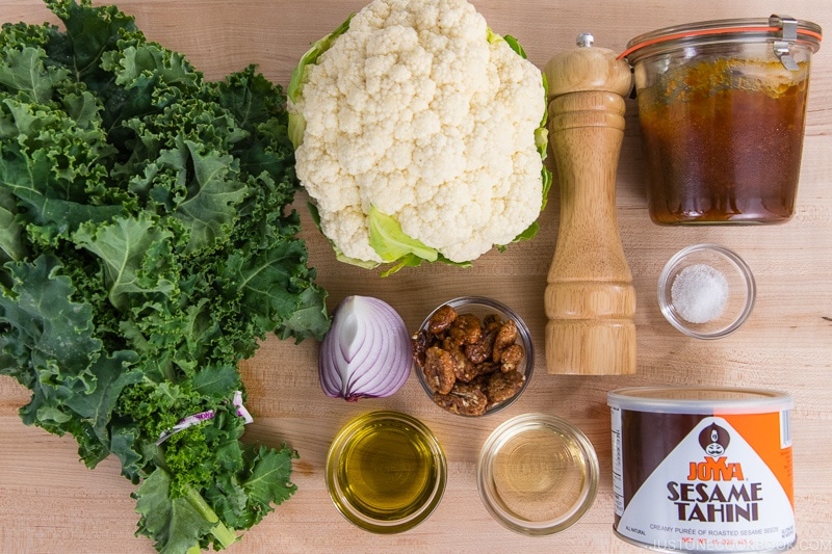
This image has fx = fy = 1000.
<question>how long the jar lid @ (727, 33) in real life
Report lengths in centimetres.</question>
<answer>I'd put the jar lid @ (727, 33) at 11 cm.</answer>
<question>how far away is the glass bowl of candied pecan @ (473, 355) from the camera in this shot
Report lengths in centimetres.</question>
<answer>Somewhere near 59 cm.</answer>
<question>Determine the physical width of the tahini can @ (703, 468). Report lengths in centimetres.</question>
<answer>Approximately 10 cm.</answer>
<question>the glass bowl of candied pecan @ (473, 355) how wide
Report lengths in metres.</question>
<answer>It measures about 0.07 m.</answer>
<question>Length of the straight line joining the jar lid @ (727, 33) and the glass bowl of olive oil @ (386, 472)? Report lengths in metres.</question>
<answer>I get 0.33 m.</answer>
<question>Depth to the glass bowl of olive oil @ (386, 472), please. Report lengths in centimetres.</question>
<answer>The glass bowl of olive oil @ (386, 472) sits about 62 cm away.</answer>
